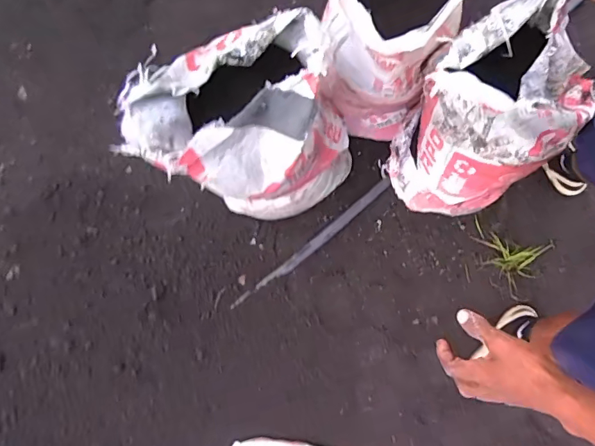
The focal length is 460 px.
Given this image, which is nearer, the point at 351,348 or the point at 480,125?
the point at 480,125

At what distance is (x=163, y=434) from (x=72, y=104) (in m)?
1.022

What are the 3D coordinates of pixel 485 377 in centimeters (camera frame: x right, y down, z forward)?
(21.9, 17.5, 52.0)

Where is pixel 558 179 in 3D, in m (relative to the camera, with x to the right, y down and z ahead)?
(0.722, -0.119, 1.161)

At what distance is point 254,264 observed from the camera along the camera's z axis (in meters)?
1.362

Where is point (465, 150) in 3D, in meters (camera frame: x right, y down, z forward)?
(0.335, -0.145, 0.854)

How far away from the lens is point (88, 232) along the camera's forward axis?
1.465 m

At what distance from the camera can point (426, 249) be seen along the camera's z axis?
127.1cm

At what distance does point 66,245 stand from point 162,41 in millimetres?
721

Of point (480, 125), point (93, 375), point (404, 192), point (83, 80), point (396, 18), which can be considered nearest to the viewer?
point (480, 125)

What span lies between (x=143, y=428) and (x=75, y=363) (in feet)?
0.839

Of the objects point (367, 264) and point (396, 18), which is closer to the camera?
point (396, 18)

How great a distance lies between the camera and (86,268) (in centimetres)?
142.9

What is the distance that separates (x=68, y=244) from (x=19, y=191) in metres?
0.241

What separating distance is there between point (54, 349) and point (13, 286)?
0.220 meters

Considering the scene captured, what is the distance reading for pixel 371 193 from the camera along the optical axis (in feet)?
4.352

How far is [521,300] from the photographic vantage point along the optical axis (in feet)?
3.951

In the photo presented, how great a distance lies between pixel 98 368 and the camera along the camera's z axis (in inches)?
53.79

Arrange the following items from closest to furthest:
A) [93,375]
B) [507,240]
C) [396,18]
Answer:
[396,18], [507,240], [93,375]

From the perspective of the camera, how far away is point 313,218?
4.408ft

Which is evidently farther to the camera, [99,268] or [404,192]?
[99,268]

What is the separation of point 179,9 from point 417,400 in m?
1.433

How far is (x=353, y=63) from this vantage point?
904 millimetres
